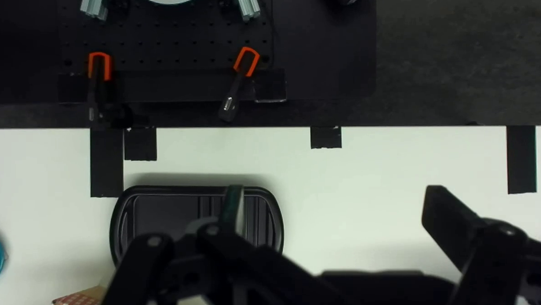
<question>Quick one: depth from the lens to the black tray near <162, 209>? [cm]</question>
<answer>I'd say 51.0 cm.</answer>
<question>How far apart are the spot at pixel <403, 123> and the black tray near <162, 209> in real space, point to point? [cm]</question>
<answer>approx 109.3 cm</answer>
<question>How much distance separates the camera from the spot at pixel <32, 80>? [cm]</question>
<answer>Looks like 49.3 cm.</answer>
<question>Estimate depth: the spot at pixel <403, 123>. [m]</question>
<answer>Roughly 1.328 m.</answer>
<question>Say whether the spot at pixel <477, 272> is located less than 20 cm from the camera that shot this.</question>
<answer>yes</answer>
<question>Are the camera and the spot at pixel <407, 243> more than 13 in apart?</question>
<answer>yes</answer>
